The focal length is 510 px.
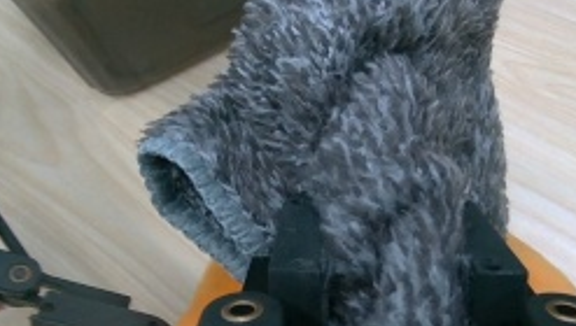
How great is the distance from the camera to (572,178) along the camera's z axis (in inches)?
8.95

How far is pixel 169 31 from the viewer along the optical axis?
283 millimetres

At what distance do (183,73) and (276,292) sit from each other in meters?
0.252

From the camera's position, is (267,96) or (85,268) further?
(85,268)

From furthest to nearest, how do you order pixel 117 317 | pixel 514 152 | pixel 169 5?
pixel 169 5 → pixel 514 152 → pixel 117 317

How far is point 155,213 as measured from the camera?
10.02 inches

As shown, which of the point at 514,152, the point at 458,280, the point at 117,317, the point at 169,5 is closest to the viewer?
the point at 458,280

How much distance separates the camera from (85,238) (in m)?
0.253

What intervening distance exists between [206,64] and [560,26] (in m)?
0.205

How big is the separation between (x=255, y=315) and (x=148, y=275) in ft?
0.593

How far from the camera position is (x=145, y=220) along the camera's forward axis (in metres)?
0.253

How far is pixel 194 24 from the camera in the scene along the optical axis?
28.9cm

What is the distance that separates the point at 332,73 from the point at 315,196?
0.021 meters

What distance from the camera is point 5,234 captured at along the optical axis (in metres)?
0.146

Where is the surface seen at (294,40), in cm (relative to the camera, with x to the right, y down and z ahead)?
(0.1, -2.1, 9.0)

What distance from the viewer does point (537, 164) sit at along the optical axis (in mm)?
234

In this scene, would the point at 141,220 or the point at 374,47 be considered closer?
the point at 374,47

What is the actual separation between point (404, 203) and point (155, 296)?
0.182 meters

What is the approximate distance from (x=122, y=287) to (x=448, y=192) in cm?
19.4

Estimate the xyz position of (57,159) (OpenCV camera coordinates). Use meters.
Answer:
(-0.123, -0.001, 0.283)

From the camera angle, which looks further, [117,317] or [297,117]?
[117,317]

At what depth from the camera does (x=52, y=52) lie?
1.090 ft

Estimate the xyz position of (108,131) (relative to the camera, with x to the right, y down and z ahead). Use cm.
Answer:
(-9.8, -1.7, 28.9)
